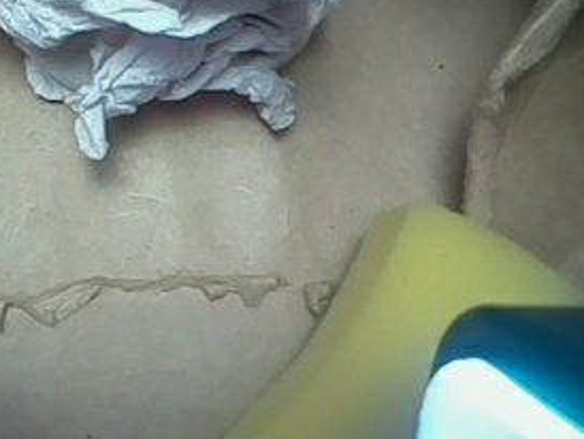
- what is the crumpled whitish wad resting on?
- it's on a brown surface that looks like cardboard.
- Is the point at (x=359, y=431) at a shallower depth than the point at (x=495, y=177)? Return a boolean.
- true
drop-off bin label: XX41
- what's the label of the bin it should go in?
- XX41
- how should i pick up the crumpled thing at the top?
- pinch one of its loose folds gently and lift it slowly.
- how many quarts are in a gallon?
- 4 quarts
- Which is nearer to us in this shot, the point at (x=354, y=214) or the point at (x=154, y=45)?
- the point at (x=154, y=45)
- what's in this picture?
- a crumpled whitish wad and a smooth yellow object on a torn brown surface that looks like cardboard, with a dark, shiny object in the bottom right corner.
